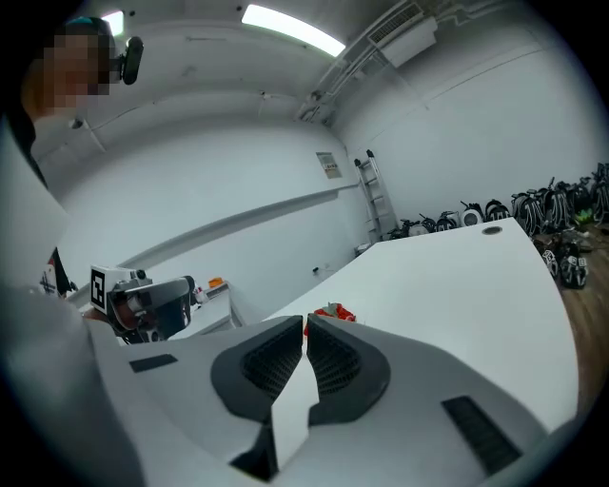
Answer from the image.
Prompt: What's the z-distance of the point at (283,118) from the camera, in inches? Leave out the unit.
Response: 84

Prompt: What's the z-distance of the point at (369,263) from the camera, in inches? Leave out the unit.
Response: 21

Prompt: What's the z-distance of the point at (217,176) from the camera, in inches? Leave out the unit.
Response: 59

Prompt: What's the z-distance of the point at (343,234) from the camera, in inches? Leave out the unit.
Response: 100

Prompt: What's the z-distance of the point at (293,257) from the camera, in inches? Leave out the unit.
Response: 79

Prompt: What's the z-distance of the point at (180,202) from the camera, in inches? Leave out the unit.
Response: 49

